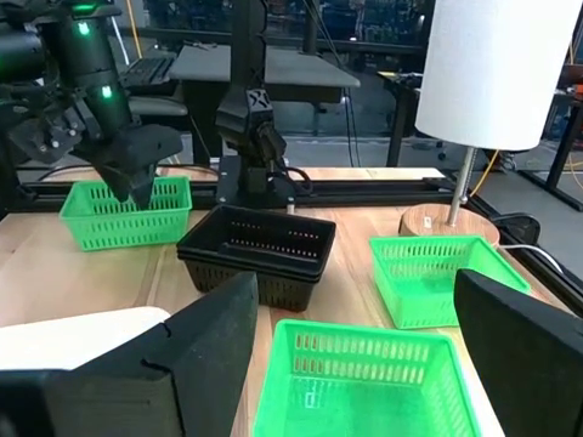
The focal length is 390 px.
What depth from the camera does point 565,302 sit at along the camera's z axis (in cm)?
45.5

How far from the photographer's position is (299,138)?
139.25 inches

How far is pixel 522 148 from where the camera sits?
17.20 inches

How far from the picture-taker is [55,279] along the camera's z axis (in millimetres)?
470

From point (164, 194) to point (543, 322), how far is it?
1.854ft

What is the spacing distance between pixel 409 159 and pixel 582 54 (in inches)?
82.39

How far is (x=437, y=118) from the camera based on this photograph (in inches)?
18.11

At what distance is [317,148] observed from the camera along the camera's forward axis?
3.341 m

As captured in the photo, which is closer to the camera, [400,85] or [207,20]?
[400,85]

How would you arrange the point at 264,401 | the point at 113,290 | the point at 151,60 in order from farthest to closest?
the point at 151,60
the point at 113,290
the point at 264,401

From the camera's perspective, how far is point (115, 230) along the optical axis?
512 millimetres

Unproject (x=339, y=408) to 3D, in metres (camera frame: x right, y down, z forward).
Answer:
(0.040, 0.159, 0.324)

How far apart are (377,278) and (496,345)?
1.285 ft

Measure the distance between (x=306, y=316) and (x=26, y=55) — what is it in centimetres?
34.7

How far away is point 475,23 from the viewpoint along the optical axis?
400 millimetres

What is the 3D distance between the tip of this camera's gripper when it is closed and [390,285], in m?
0.321

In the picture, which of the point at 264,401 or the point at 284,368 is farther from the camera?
the point at 284,368

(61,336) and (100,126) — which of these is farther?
(100,126)

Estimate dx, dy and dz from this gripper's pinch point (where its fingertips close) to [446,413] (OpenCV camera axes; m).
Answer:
(0.101, 0.134, 0.189)

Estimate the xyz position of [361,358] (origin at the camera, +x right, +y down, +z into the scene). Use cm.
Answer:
(6.2, 12.3, 34.0)

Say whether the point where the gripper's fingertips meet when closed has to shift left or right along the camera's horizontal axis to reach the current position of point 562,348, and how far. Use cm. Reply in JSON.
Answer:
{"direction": "right", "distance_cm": 2.5}

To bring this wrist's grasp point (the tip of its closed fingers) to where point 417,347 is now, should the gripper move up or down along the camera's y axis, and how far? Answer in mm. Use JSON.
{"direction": "down", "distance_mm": 93}

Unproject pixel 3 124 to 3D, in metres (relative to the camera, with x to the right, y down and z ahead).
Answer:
(-0.379, -0.124, 0.550)

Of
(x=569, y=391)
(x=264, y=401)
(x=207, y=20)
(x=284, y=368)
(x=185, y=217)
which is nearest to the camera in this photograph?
(x=569, y=391)

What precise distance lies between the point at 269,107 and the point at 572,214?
2902 millimetres

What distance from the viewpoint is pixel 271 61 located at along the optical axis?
3.967ft

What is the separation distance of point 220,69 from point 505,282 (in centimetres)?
81.0
